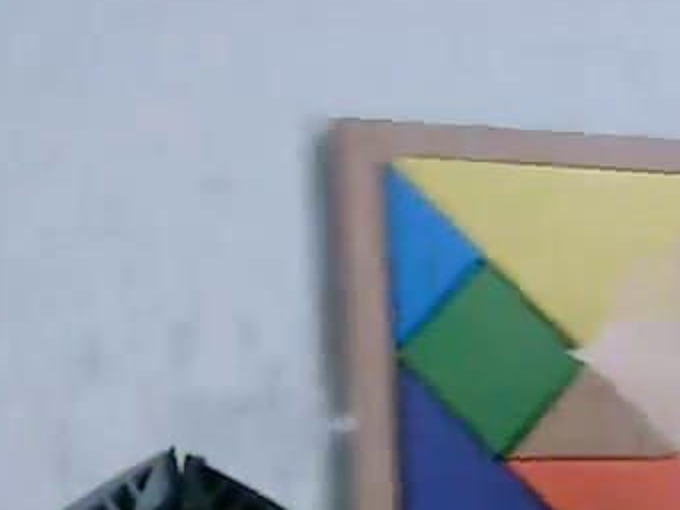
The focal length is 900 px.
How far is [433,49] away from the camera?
257 mm

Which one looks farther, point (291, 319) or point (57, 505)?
point (291, 319)

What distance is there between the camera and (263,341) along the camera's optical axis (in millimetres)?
222

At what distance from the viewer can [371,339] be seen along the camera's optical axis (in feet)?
0.752

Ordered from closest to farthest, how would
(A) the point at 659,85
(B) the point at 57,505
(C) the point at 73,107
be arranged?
1. (B) the point at 57,505
2. (C) the point at 73,107
3. (A) the point at 659,85

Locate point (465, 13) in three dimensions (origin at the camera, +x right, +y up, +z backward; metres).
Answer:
(0.034, 0.066, -0.262)

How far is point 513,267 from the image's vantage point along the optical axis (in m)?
0.245

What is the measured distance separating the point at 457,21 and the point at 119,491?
0.185 m

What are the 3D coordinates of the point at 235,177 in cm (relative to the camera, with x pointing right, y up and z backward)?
(-2.7, 2.0, -23.1)

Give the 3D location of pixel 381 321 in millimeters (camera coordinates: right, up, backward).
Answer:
(10, -17, -231)

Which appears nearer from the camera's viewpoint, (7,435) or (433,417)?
(7,435)

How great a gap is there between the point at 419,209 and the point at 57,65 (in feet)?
0.328

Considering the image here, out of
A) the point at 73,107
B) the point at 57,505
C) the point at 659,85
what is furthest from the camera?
the point at 659,85

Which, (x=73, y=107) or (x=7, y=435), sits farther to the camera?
(x=73, y=107)

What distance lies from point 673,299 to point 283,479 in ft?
0.386

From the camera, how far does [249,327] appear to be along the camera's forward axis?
0.728 ft

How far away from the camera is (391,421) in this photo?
0.738ft

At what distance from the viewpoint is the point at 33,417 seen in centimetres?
20.2

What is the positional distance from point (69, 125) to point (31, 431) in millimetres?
77

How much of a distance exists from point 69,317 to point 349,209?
0.077 metres

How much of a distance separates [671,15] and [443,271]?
107 mm

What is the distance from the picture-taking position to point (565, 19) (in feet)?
0.886

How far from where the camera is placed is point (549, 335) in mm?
243
